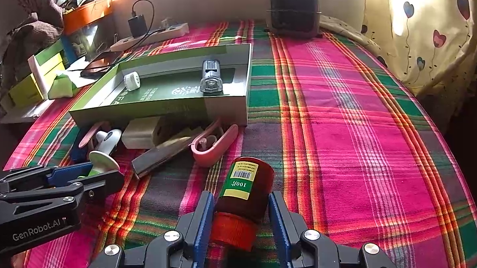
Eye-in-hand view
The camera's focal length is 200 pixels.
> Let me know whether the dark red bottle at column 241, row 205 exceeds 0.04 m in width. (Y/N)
N
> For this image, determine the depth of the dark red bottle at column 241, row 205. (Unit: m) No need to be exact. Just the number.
0.11
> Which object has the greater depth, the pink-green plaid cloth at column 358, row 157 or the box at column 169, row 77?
box
